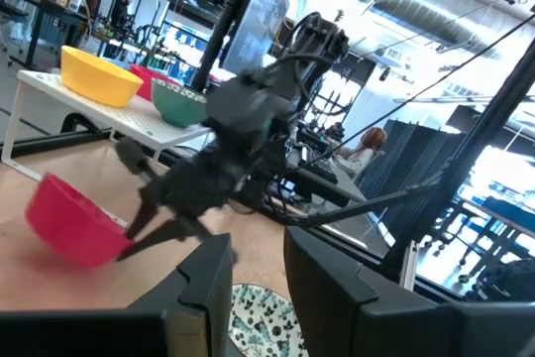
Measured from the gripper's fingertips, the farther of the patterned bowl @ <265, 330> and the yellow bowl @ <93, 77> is the yellow bowl.
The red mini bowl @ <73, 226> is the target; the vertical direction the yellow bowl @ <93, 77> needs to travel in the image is down.
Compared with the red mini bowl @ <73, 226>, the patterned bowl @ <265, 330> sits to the right in the photo.
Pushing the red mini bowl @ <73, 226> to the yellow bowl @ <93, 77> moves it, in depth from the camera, farther
